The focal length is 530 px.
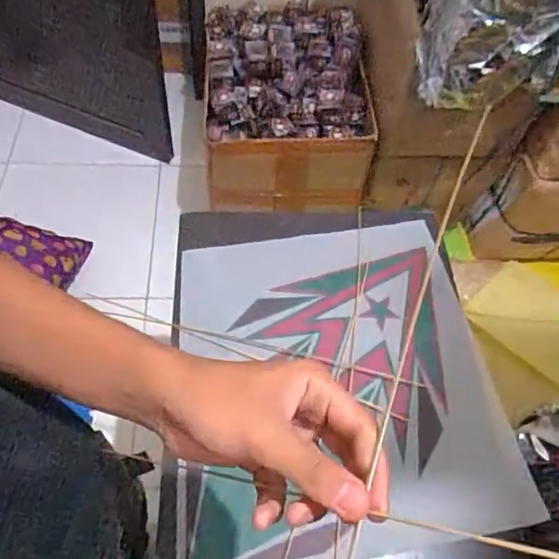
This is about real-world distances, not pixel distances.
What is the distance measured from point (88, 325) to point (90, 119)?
66.73 inches

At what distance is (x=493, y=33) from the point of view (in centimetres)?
93.2

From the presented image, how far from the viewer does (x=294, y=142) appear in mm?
1299

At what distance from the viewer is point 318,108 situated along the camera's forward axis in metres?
1.330

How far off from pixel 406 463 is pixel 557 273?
1.434m

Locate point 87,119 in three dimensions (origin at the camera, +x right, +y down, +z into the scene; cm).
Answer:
(-68.7, -57.2, 183.1)

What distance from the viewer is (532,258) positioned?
166.2 cm

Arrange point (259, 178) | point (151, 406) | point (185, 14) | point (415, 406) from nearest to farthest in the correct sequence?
point (151, 406) → point (415, 406) → point (259, 178) → point (185, 14)

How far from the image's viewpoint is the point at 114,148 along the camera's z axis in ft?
5.947

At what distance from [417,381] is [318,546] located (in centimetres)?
22.4

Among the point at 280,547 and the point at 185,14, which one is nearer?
the point at 280,547

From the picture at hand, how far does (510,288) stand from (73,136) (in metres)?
1.530

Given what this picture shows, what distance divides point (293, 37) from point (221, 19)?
22.2 centimetres

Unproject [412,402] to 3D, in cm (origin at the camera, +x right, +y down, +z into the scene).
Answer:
(16.2, 14.8, 67.5)

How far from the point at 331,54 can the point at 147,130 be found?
28.36 inches

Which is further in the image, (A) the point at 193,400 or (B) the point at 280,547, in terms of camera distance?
(B) the point at 280,547

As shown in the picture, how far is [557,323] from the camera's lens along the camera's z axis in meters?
1.543

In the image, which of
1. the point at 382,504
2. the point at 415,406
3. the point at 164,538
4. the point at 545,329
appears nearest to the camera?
the point at 382,504

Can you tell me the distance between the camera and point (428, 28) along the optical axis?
3.470ft

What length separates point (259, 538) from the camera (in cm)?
59.8

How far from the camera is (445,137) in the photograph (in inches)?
54.46

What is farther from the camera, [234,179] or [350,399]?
[234,179]

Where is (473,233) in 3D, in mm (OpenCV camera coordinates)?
(599, -152, 1668)
